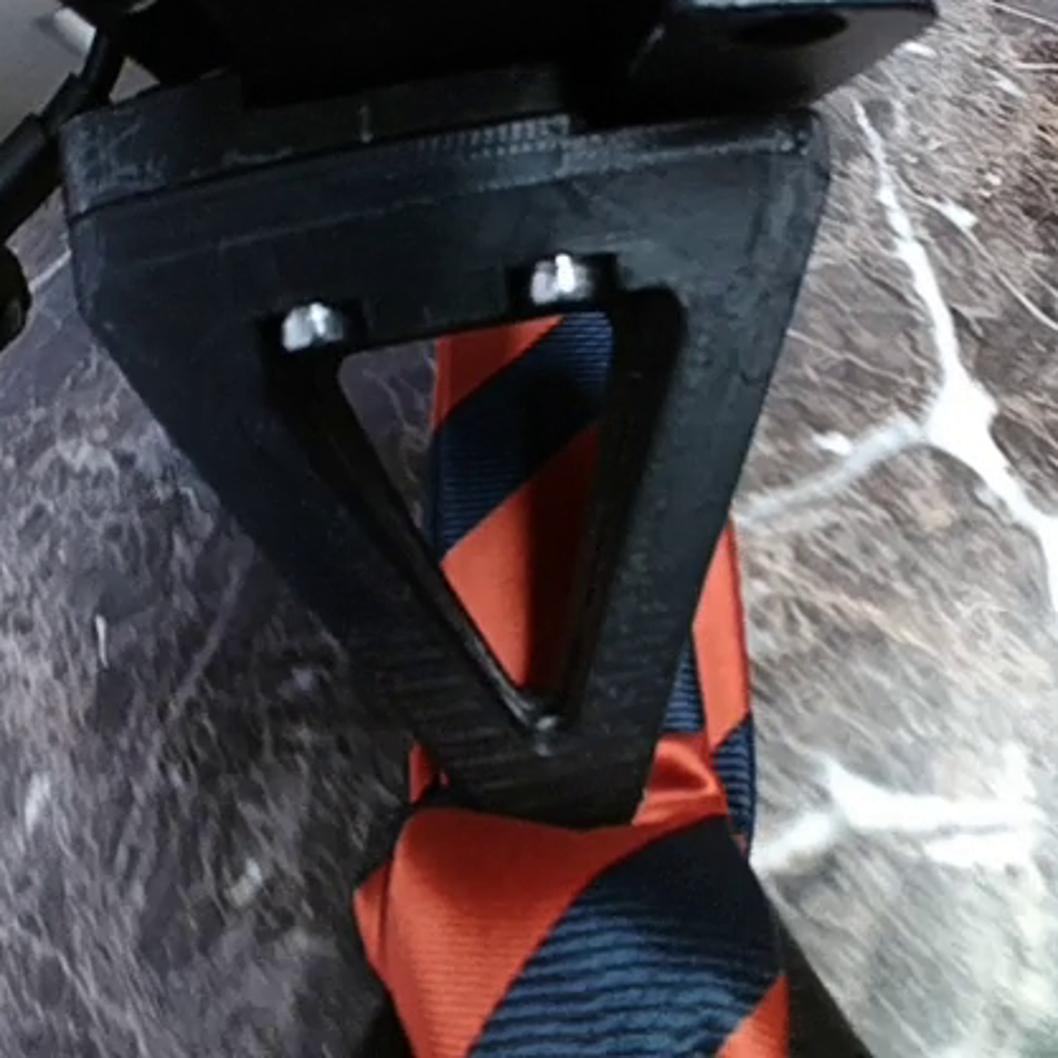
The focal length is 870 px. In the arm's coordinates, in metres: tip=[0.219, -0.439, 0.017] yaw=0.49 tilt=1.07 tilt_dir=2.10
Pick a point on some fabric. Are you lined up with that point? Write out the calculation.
Fabric: pixel (490, 894)
Spot straight below the gripper: (605, 914)
Error right in the picture ≈ -0.009 m
Error up in the picture ≈ -0.001 m
Picture right, in the arm's axes = (cos(yaw), sin(yaw)) = (cos(0.49), sin(0.49)) = (0.882, 0.471)
Picture up, in the arm's axes = (-sin(yaw), cos(yaw)) = (-0.471, 0.882)
Move = error right · picture right + error up · picture up = -0.009 · (0.882, 0.471) + (-0.001) · (-0.471, 0.882) = (-0.007, -0.005) m
Goal = tip + move = (0.219, -0.439) + (-0.007, -0.005) = (0.212, -0.444) m
Length of the move = √((-0.007)² + (-0.005)²) = 0.009 m
Lined up (within 0.02 m)? 0.009 < 0.02, so yes
